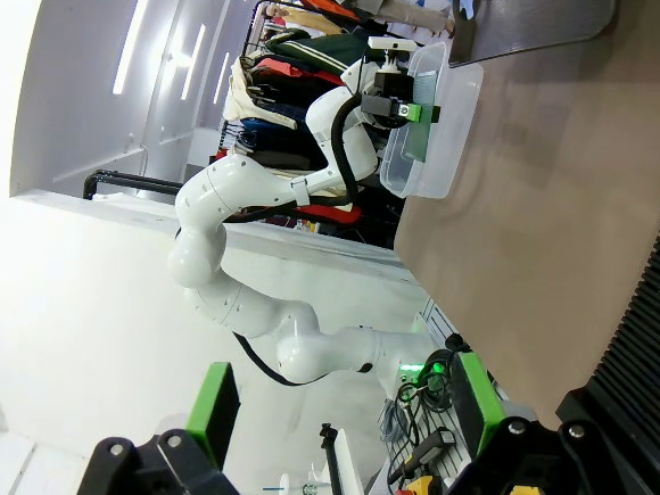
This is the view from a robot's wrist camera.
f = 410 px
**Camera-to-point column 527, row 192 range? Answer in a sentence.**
The depth at point column 527, row 192 is 555 mm.

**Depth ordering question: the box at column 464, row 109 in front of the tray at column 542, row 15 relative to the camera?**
No

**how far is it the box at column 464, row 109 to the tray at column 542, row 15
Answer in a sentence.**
The straight-line distance between the box at column 464, row 109 and the tray at column 542, row 15 is 335 mm.

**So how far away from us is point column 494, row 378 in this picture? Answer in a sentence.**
The range from the camera to point column 494, row 378 is 539 mm.

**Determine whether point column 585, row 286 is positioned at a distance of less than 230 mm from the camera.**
No

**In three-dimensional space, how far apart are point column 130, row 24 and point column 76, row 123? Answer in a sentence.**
The distance from point column 130, row 24 to point column 76, row 123 is 944 mm.

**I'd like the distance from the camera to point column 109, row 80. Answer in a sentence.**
In this image, the depth of point column 109, row 80 is roughly 2588 mm.

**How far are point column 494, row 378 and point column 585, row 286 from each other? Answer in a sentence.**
The distance separating point column 494, row 378 and point column 585, row 286 is roughly 203 mm.

